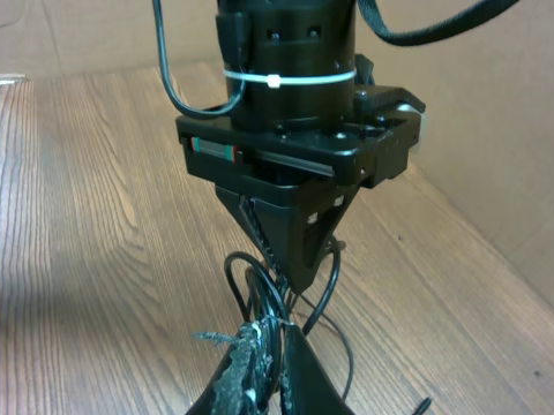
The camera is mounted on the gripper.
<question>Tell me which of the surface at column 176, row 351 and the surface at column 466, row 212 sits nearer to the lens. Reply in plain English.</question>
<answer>The surface at column 176, row 351 is in front.</answer>
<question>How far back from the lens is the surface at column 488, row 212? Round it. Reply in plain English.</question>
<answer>Around 63 cm.</answer>
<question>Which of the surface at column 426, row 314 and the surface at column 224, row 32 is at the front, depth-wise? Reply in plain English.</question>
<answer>the surface at column 224, row 32</answer>
